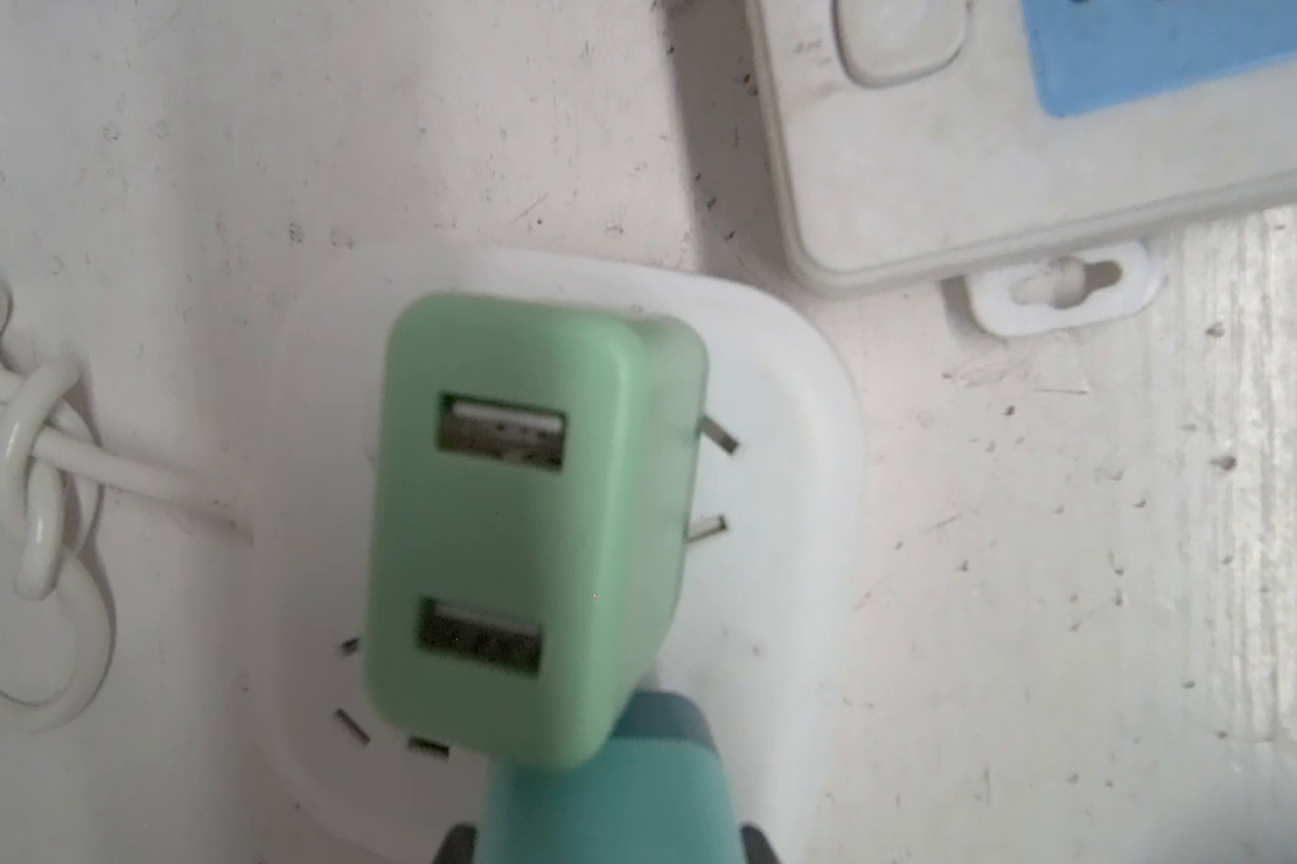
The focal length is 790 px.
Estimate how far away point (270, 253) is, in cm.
16.3
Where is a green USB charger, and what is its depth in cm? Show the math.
Location: (542, 405)
Edges: (502, 757), (554, 304)
Size in the image = sqrt((554 - 502)^2 + (757 - 304)^2) = 456 px
Actual size ≈ 4.0 cm
Distance from the camera = focal length * actual size / size in the image = 790 * 4.0 / 456 = 6.9 cm
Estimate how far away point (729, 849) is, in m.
0.073
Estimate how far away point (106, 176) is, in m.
0.172
